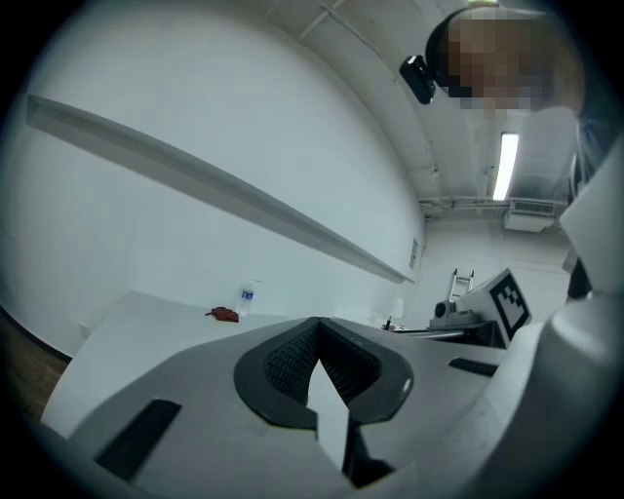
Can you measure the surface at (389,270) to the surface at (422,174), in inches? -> 61.9 in
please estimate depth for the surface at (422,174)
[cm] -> 182.6 cm
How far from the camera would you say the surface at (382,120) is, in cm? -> 130.8 cm
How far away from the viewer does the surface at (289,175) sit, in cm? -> 76.0 cm
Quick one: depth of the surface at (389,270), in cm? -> 194.6 cm
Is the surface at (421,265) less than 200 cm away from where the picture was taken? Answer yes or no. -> No
